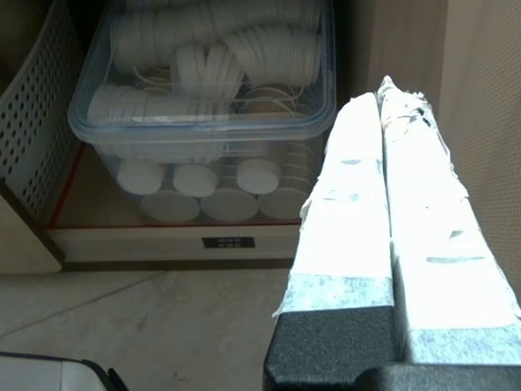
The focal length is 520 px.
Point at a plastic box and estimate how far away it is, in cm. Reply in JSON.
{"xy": [210, 157], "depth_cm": 62.0}
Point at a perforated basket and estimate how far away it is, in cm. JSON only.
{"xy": [25, 141], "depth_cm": 68.3}
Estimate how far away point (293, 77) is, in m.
0.69
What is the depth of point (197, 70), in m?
0.65
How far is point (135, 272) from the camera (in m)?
0.79
